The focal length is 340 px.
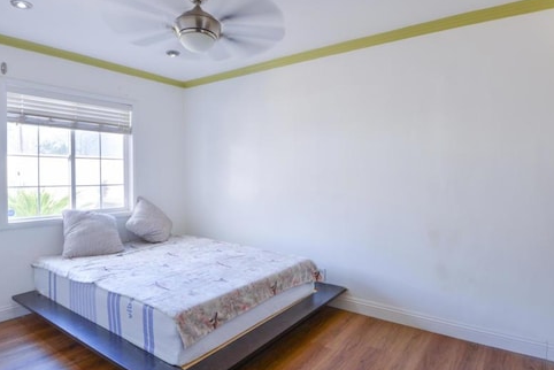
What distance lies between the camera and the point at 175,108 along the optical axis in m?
4.51

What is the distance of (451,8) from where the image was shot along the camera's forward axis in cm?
257

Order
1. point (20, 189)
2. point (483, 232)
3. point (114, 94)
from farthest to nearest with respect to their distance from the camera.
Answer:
point (114, 94)
point (20, 189)
point (483, 232)

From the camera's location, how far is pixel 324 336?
2.79m

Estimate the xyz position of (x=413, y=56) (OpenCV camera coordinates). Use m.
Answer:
(1.15, -1.09, 2.89)

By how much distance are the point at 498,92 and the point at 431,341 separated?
6.53 feet

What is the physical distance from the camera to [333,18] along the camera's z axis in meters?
2.73

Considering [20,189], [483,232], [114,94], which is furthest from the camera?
[114,94]

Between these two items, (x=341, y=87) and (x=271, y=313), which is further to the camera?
(x=341, y=87)

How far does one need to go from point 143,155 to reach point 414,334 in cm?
346

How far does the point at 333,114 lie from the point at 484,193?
146cm

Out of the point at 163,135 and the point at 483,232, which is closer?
the point at 483,232

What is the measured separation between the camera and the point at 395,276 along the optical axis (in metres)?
3.02

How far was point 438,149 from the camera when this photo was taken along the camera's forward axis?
9.20ft

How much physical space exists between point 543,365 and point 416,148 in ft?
5.79

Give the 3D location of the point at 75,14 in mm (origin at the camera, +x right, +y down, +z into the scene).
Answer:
(-1547, -1309, 2581)

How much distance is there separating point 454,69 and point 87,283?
329 cm

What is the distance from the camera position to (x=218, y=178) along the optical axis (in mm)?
4289

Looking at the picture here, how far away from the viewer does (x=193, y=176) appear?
457 cm

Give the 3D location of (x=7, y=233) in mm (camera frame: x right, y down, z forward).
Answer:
(-2427, 439, 3034)

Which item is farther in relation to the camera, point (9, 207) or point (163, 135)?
point (163, 135)

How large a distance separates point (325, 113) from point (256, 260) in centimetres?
157

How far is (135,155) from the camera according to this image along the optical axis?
13.3 ft
